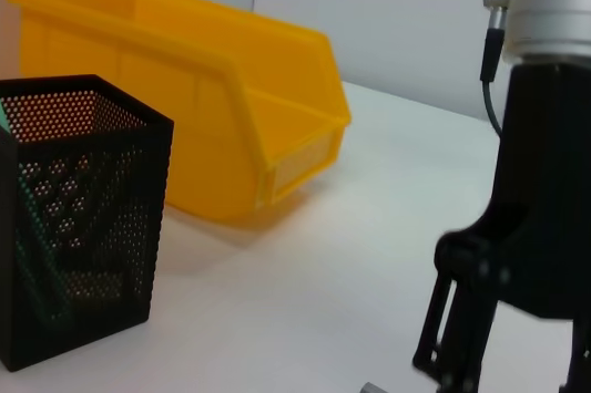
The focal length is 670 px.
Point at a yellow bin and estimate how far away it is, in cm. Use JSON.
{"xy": [235, 82], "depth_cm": 40.2}
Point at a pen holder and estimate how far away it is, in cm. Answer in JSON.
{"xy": [65, 190], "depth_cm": 28.0}
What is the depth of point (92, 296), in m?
0.312
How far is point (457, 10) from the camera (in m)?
0.846
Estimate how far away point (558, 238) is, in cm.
22.5
